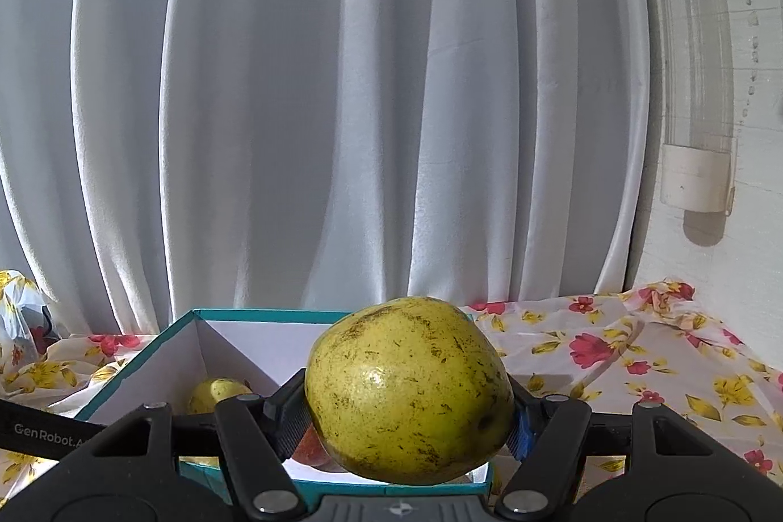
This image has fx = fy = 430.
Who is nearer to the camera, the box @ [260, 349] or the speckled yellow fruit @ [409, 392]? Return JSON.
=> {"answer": "speckled yellow fruit"}
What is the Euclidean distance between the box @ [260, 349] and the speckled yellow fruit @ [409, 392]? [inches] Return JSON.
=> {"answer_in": 13.9}
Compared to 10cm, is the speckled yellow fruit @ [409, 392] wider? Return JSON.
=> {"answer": false}
